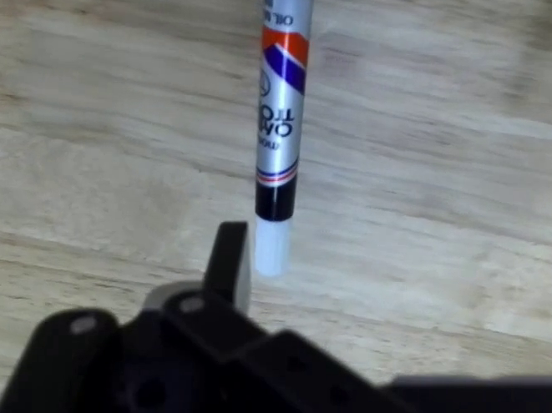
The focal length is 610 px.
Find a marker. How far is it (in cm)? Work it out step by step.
Position in the image: (278, 138)
Endpoints: (261, 71), (306, 74)
Span in the image = sqrt((306 - 261)^2 + (74 - 71)^2) = 45 px
Real span: about 1.5 cm
Distance from the camera = focal length * real span / span in the image = 610 * 1.5 / 45 = 20.3 cm
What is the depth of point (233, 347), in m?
0.100
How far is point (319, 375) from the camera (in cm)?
8.9
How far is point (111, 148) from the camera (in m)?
0.234
